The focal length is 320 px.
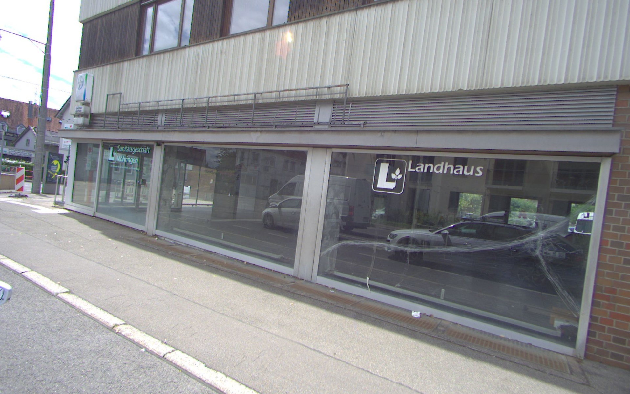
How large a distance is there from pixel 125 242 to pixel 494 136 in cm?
744

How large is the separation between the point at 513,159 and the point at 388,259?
180 inches

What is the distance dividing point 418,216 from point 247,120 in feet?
19.6

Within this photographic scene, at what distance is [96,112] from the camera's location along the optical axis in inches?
389

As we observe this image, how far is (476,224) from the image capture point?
1398 centimetres

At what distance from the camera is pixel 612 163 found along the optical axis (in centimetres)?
361

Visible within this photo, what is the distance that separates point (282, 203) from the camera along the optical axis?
41.5 feet

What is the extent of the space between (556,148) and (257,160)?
1062cm

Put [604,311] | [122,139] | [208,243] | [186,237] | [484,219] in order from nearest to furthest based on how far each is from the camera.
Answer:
[604,311]
[208,243]
[186,237]
[122,139]
[484,219]

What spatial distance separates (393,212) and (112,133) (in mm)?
13214

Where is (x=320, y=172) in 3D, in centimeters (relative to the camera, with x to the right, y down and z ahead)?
(8, -56, 567)

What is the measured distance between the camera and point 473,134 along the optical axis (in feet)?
13.3

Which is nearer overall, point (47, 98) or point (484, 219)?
point (484, 219)

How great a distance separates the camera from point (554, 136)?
3.62m

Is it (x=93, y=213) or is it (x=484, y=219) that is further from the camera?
(x=484, y=219)

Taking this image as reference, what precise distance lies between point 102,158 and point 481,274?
11067 mm

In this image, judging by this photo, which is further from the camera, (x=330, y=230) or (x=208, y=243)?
(x=208, y=243)

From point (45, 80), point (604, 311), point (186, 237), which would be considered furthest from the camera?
point (45, 80)

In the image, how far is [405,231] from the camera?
10.0 metres

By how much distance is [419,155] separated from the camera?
4.75 meters

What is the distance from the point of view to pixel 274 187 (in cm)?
1270

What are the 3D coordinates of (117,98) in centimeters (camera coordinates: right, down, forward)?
(-572, -298, 929)

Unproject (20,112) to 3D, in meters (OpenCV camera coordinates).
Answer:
(-57.51, -17.54, 62.99)
